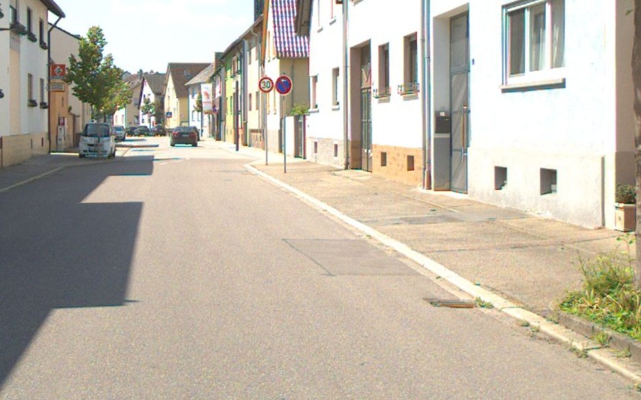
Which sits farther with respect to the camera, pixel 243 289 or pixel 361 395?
pixel 243 289

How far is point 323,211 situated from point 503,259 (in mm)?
7641

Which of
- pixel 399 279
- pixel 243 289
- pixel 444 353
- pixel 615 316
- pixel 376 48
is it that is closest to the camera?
pixel 444 353

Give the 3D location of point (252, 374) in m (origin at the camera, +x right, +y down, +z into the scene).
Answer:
(-0.43, 1.04, 7.10)

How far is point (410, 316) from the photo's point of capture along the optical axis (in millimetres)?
9334

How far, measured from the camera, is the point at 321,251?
46.0ft

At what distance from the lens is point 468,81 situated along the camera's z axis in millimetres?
23042

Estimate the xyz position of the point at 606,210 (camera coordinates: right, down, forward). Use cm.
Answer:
(382, 12, 1541)

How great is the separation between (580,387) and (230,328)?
2.81 m

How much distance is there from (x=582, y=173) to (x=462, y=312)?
6.92 metres

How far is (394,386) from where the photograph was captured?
6812 mm

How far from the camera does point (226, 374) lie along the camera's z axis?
6958 millimetres

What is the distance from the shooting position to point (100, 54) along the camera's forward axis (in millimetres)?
48559

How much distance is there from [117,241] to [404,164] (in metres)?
13.6

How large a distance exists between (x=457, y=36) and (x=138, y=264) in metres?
13.6

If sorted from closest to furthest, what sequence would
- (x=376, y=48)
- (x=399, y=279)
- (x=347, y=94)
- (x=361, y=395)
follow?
(x=361, y=395)
(x=399, y=279)
(x=376, y=48)
(x=347, y=94)

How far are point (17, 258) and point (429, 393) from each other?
7645 mm

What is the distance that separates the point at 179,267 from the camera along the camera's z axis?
39.9 ft

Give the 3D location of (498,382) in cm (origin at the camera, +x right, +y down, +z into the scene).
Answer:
(110, 107, 713)

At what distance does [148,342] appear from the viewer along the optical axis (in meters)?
7.98

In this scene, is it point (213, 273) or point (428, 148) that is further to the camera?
point (428, 148)

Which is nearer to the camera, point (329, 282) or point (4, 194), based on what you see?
point (329, 282)

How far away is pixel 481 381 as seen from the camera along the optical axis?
7016mm
